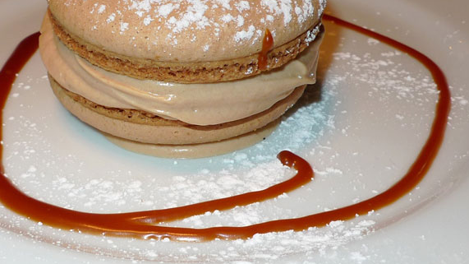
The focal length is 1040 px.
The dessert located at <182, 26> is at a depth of 266 millimetres.
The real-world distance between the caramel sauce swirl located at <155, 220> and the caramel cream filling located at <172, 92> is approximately 34 millimetres.
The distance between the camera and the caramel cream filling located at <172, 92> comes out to 273 millimetres.
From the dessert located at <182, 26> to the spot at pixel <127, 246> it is 57 millimetres.
